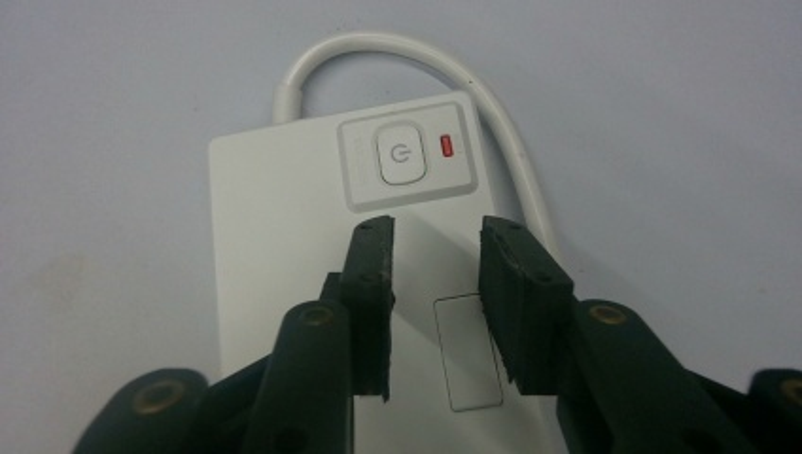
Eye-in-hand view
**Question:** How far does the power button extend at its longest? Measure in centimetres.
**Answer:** 1.9 cm.

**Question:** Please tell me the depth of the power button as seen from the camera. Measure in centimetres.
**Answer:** 12.0 cm.

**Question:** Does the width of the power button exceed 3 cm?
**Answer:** No.

